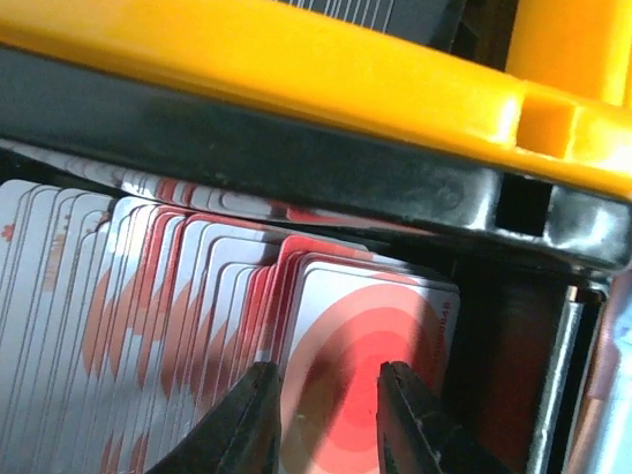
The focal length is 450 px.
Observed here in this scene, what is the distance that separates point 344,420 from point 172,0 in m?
0.090

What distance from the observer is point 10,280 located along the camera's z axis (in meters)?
0.092

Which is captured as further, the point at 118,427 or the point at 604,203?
the point at 118,427

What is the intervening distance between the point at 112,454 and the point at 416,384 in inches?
2.64

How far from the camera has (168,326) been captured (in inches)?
3.86

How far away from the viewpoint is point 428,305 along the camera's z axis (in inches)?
4.22

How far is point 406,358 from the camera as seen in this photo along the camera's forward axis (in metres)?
0.107

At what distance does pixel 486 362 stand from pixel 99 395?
3.33 inches

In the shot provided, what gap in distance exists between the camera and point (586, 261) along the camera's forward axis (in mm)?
61

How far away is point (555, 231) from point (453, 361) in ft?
0.200

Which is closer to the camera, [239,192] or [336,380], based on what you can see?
[239,192]

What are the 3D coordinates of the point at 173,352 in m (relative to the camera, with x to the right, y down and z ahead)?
(-0.031, 0.025, 0.098)

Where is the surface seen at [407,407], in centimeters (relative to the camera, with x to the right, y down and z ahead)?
(1.5, 2.7, 7.2)

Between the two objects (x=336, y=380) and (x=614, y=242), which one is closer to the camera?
(x=614, y=242)

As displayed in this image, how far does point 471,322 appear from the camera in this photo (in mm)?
107

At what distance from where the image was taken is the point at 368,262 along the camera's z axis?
4.09 inches

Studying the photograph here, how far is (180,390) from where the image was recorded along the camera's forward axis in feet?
0.326

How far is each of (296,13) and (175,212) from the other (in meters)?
0.058

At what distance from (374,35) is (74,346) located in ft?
0.280

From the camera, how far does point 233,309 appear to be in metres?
0.100

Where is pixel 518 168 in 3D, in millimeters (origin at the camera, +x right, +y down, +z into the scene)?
(26, -9, 57)
